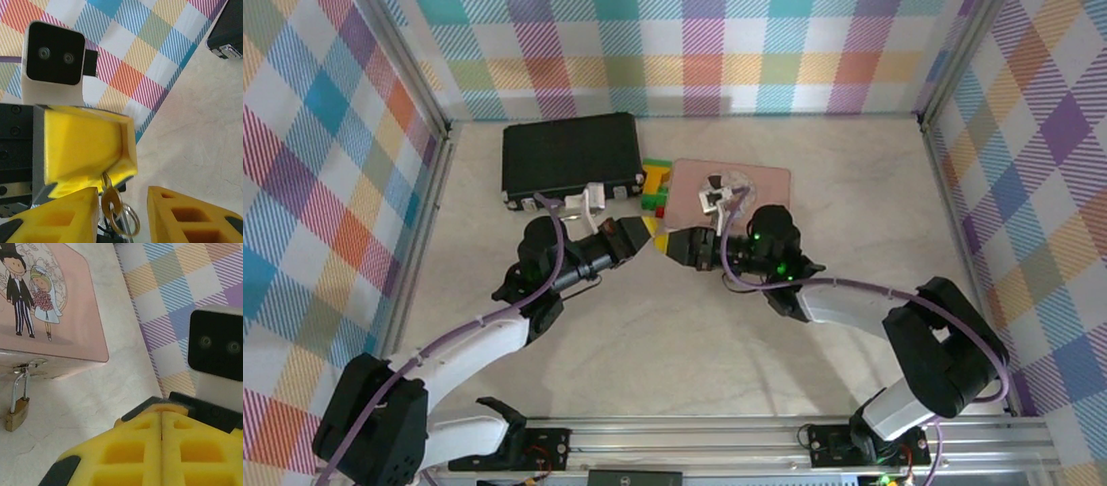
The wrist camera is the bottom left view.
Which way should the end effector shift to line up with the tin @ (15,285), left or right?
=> My answer: left.
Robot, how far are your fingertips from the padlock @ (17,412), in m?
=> About 0.25 metres straight-line.
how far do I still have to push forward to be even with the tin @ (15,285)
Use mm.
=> 183 millimetres from the fingertips.
